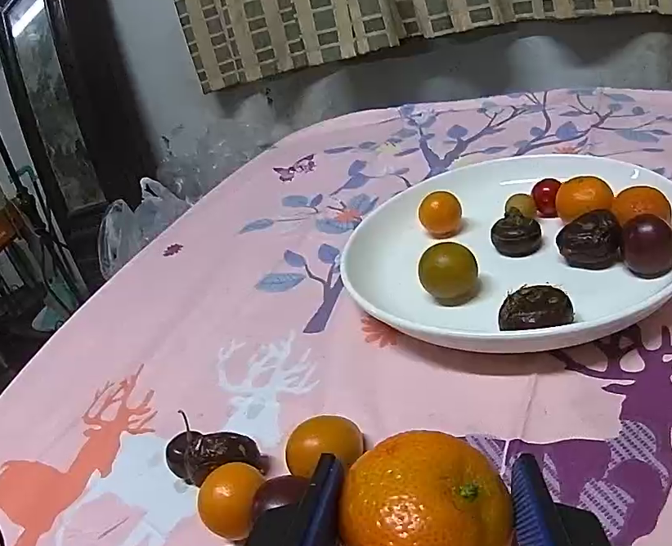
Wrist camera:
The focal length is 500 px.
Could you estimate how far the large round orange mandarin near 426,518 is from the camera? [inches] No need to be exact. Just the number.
4
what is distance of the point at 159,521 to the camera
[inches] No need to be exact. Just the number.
10
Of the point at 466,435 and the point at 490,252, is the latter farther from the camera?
yes
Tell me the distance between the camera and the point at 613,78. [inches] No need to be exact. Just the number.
36
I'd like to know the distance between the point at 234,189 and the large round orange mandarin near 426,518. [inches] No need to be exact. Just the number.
25
